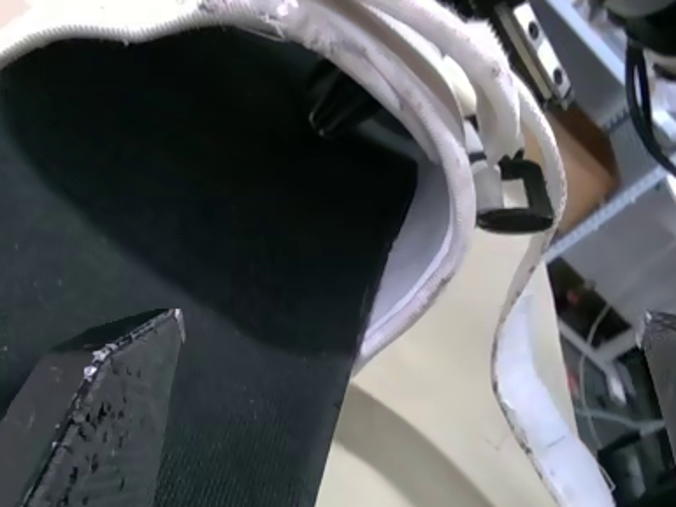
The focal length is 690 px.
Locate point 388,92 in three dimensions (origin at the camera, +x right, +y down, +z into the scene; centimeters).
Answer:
(1.0, -3.2, 14.0)

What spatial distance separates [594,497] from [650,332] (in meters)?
0.167

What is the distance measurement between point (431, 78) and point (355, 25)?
19 mm

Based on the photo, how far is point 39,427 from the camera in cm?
6.4

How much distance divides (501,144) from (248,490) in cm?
9.3

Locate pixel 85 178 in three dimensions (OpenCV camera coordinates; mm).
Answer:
(-46, -14, 127)

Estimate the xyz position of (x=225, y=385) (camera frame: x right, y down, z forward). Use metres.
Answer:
(-0.020, 0.024, 0.124)

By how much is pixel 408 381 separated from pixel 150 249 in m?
0.148

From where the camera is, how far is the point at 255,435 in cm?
12.2

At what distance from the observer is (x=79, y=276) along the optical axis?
11.9 cm

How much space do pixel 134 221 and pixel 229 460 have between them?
1.92 inches

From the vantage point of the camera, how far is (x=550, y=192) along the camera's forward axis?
166 mm

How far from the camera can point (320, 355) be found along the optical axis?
14.9 cm

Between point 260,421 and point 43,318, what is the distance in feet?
0.136

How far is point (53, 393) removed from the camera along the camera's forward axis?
69mm

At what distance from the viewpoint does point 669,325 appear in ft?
0.312

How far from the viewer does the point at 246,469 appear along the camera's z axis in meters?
0.115

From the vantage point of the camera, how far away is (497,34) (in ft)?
0.686
